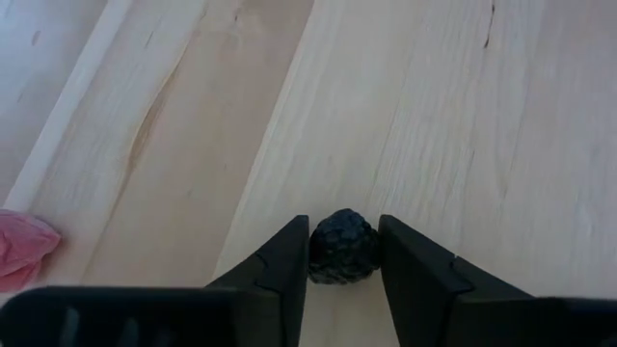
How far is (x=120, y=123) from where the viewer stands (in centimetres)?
13.1

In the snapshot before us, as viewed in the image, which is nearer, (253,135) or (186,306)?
(186,306)

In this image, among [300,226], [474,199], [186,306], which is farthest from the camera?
[474,199]

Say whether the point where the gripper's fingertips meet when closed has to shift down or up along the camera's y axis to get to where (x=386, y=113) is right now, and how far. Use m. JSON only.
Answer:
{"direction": "up", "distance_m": 0.045}

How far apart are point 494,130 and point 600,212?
0.154 ft

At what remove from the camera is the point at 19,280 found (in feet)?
0.356

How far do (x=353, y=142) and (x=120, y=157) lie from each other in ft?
0.314

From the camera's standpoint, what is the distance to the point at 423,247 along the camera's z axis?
0.079 meters

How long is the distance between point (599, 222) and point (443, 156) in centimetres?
5.9

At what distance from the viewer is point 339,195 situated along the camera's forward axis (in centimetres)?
12.0

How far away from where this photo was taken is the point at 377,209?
11.8 cm

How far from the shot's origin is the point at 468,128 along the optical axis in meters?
0.123

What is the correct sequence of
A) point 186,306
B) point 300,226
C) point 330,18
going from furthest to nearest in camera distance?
point 330,18
point 300,226
point 186,306

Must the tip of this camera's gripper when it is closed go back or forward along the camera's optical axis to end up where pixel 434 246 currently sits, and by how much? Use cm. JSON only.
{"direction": "back", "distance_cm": 3.1}

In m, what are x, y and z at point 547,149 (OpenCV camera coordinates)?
(0.091, -0.010, 0.120)

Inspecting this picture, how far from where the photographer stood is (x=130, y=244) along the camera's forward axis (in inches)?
4.68

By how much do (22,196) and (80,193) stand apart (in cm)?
2.4

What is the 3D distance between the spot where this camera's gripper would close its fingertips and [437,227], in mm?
37

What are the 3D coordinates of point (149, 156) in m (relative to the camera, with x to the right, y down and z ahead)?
(-0.066, -0.008, 0.127)

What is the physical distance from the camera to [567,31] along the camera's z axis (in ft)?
0.430

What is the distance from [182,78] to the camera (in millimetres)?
134

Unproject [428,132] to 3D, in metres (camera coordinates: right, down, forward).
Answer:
(0.046, -0.018, 0.124)

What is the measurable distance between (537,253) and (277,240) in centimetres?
9.5

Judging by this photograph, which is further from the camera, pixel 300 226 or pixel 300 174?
pixel 300 174

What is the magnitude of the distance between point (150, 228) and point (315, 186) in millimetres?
66

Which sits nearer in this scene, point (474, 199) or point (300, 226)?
point (300, 226)

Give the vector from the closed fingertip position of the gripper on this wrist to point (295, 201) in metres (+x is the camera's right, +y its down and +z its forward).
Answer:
(-0.016, -0.009, 0.010)
